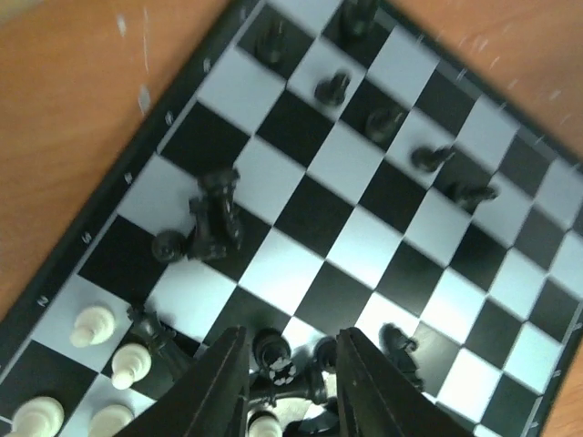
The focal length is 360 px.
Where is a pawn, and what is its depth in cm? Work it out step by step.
Location: (132, 360)
Edge pixels: (112, 366), (150, 366)
Size in the image = 150 − 112 = 38 px
Actual size ≈ 1.5 cm
Distance from the camera = focal length × actual size ÷ size in the image = 360 × 1.5 ÷ 38 = 14.2 cm
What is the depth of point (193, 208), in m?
0.157
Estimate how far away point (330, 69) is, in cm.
18.3
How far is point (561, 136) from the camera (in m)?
0.238
